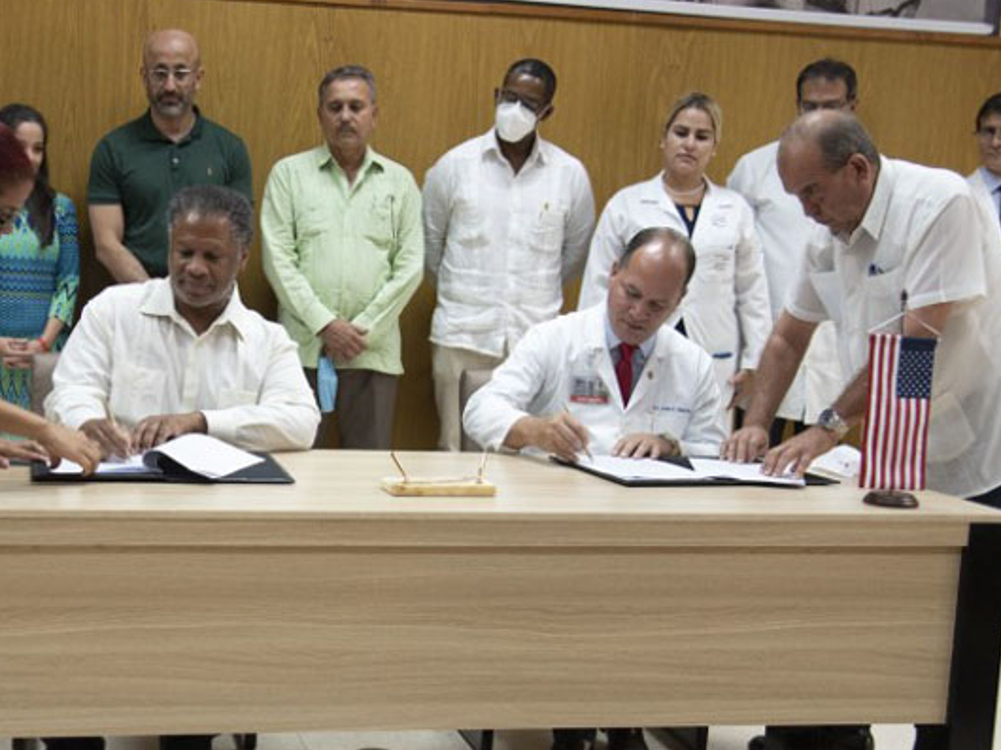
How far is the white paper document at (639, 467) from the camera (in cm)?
283.0
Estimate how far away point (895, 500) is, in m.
2.63
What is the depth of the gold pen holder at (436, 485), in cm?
245.9
